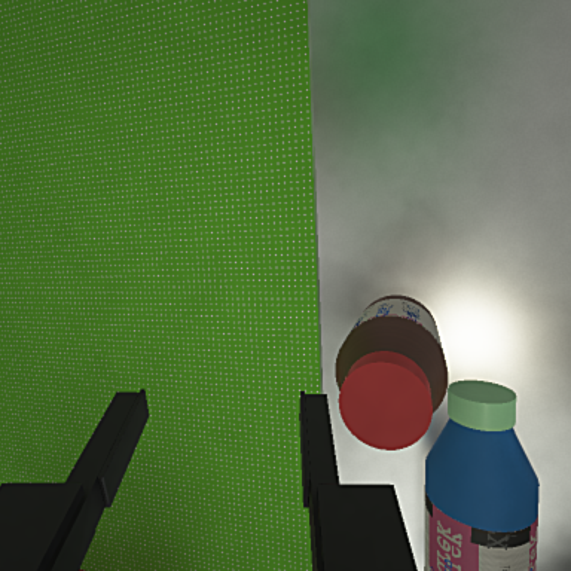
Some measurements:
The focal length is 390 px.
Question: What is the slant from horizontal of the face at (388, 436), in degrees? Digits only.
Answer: 0

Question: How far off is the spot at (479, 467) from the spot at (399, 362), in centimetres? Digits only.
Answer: 8.9

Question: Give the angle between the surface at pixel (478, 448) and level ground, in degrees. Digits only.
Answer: 28

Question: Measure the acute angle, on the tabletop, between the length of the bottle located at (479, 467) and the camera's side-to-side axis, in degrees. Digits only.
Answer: 88

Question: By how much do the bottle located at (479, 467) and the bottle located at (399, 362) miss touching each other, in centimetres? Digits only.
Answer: 1.1

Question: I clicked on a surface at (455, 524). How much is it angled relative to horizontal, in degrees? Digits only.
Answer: 30

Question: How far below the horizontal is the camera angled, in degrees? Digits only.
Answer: 71

